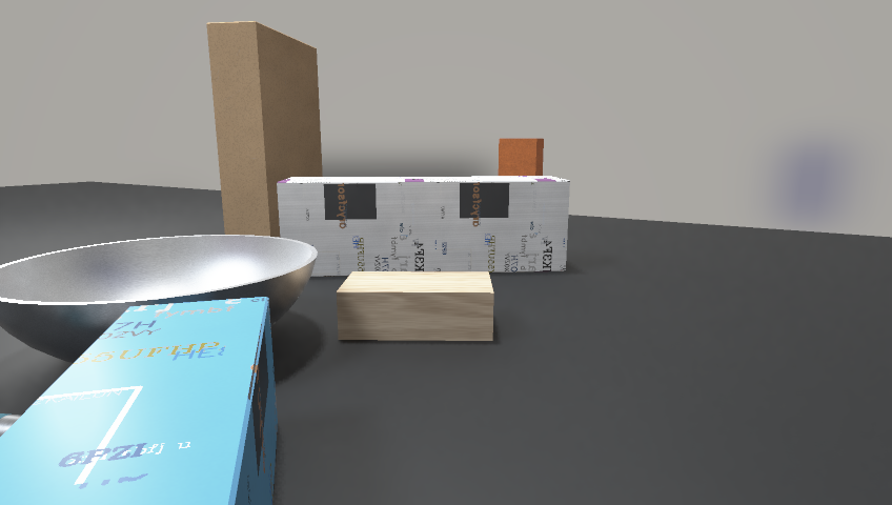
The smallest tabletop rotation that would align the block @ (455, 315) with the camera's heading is 89°.
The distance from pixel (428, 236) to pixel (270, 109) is 0.229 meters.
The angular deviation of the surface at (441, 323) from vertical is 0°.
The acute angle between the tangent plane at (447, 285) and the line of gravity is 90°.
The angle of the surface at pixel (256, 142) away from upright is 0°.
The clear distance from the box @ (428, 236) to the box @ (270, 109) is 0.082 meters.
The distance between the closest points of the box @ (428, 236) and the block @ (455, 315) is 0.092 meters.
